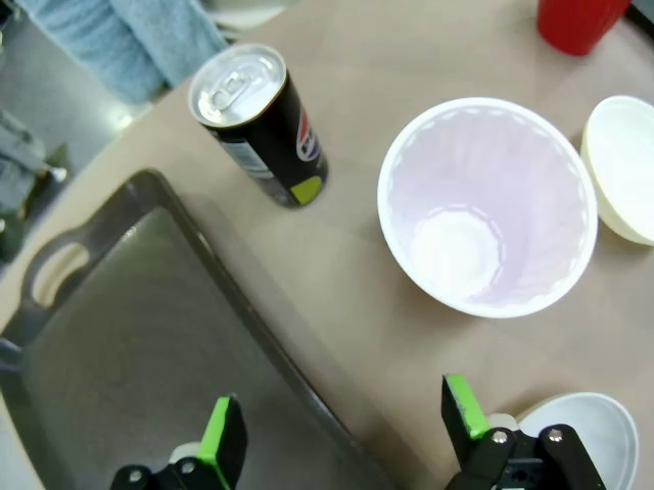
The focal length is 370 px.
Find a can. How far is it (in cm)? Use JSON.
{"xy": [243, 97], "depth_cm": 15.8}
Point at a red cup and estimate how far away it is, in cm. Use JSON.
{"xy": [573, 26], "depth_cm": 21.9}
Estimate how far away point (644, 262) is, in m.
0.210
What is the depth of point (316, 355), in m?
0.237
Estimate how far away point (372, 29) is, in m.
0.290
